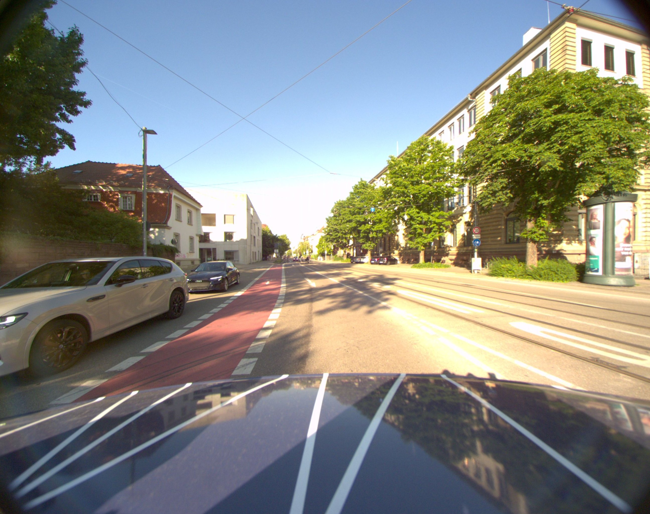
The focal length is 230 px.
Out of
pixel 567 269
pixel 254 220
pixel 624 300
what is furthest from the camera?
pixel 254 220

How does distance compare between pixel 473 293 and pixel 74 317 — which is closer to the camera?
pixel 74 317

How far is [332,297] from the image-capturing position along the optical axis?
918cm

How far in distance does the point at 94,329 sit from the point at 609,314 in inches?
468

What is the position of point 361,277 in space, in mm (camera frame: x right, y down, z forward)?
(2609, 1342, 17010)

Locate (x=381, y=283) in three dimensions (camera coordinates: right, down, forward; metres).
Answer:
(3.22, 1.40, 13.29)

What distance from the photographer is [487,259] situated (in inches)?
926

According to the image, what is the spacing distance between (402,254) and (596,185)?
30.3 metres

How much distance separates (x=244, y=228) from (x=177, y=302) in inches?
1584

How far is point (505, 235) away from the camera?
22015mm

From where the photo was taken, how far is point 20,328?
2.85 m

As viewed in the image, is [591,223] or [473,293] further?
[591,223]

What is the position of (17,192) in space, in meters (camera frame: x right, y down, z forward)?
(-15.31, -3.31, 11.33)

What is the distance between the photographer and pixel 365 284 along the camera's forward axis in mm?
12955

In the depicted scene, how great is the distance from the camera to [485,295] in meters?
9.21

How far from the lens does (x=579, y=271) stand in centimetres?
1303

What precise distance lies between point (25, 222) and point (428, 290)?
64.0 ft

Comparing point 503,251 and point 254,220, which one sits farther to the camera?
point 254,220

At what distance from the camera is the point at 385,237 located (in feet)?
161

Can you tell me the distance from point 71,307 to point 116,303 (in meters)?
0.76

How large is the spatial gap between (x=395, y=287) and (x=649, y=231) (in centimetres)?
2447

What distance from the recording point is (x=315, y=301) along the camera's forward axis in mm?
8560

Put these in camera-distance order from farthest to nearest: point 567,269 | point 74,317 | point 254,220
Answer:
point 254,220, point 567,269, point 74,317
